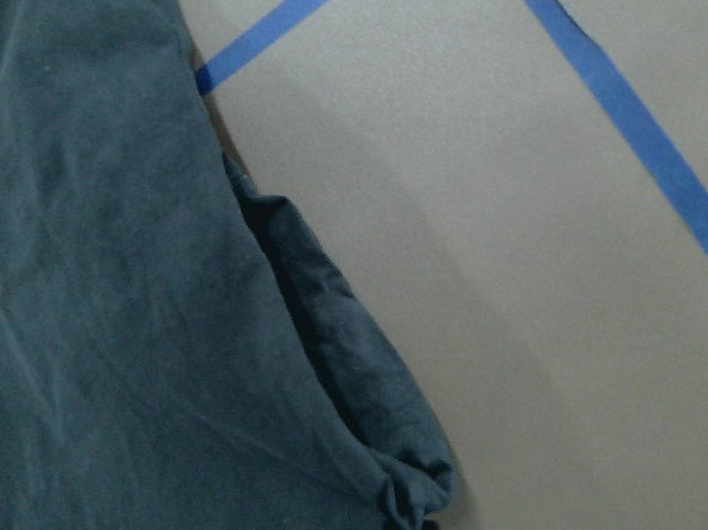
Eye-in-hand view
Distance from camera to point (382, 65): does it exceed 4.1 inches? Yes or no? Yes
How far is point (474, 106) from me, looking through this camera in inches? 6.7 inches
Estimate the real-world distance between point (225, 185) and point (382, 65). Report lengths in inches. 2.5 inches
Guess how far point (238, 289) is from the lens. Report lengths in inches. 6.6 inches
Report the point-to-point distance between point (238, 289) and point (474, 106). Report lengths in inches. 3.7 inches
Depth estimate for point (225, 185), please. Report lengths in inches. 6.8 inches
How much further away from here is point (340, 50) than point (376, 506) in inches? 1.1 inches
